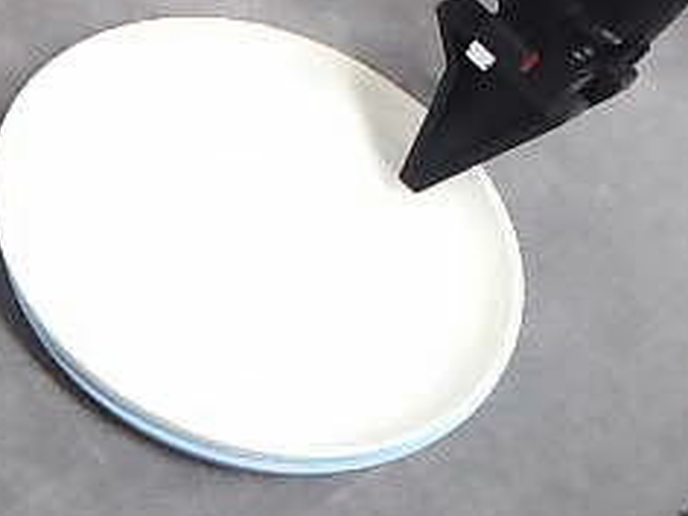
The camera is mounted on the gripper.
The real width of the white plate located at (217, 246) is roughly 20.7 cm.
